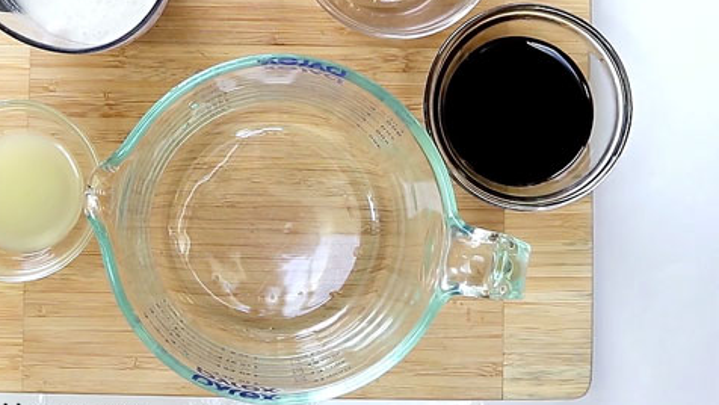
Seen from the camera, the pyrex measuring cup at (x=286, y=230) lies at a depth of 0.766 m.
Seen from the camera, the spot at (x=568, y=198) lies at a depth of 0.738 m.
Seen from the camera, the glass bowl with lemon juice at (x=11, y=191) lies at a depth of 0.770 m.
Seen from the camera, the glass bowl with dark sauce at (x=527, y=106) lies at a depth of 0.756 m.
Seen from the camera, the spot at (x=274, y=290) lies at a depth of 0.766 m.
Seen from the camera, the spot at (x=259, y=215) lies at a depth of 0.765 m.
